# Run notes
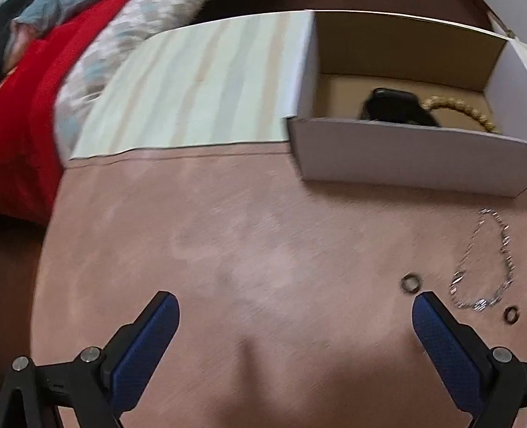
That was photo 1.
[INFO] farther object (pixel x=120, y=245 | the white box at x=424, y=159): pixel x=120, y=245
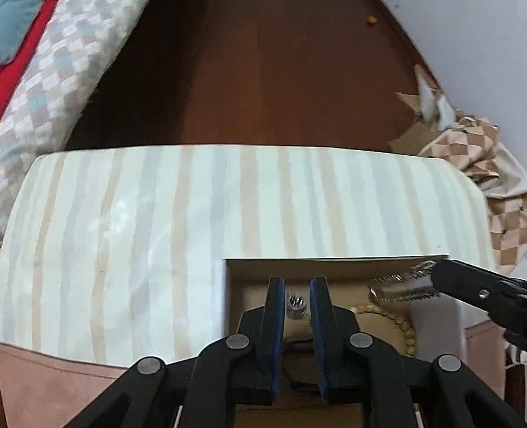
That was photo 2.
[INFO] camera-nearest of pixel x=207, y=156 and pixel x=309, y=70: pixel x=207, y=156
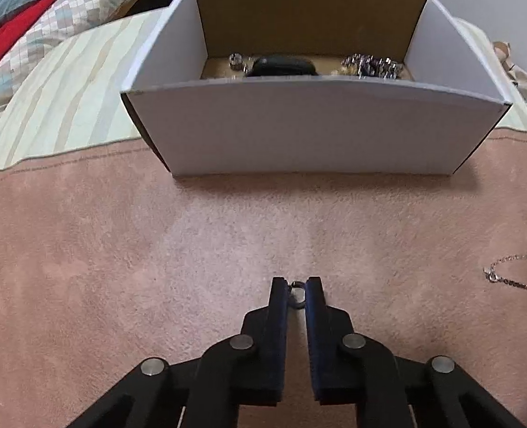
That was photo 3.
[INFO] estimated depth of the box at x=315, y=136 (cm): 13
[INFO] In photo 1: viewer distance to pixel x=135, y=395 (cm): 7
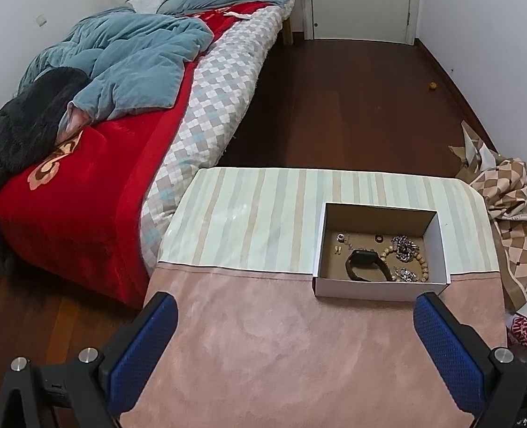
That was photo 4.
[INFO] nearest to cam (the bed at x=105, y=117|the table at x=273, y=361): table
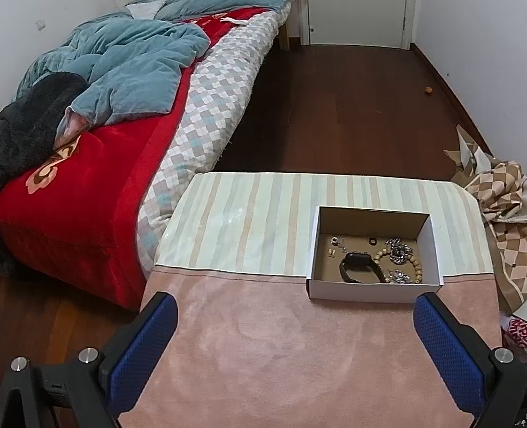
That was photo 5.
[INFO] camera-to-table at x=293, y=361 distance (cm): 35
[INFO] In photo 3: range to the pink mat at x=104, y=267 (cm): 15
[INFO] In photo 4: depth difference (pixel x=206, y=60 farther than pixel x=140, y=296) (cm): 26
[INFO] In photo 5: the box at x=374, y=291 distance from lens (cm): 35
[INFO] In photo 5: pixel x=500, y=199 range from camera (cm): 64
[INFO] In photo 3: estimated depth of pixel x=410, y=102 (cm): 10
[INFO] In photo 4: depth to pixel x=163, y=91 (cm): 67
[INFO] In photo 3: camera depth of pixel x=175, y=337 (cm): 13
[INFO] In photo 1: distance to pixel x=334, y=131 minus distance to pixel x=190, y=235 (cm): -6
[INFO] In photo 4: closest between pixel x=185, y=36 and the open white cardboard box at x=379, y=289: open white cardboard box at x=379, y=289
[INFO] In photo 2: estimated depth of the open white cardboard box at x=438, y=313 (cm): 20
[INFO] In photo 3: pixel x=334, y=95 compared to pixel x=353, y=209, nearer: pixel x=334, y=95
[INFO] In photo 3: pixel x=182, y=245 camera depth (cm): 15
